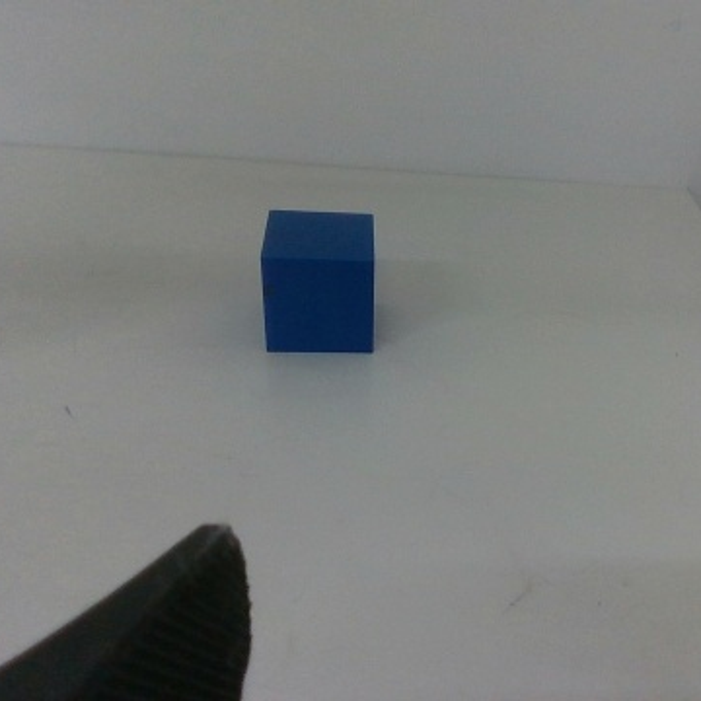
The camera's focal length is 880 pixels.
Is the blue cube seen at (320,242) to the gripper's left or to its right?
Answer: Left
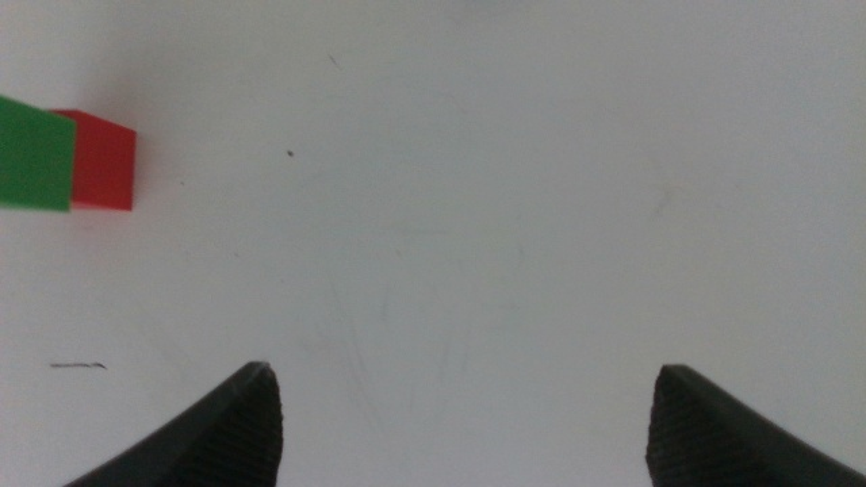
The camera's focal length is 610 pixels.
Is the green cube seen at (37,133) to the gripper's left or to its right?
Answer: Left
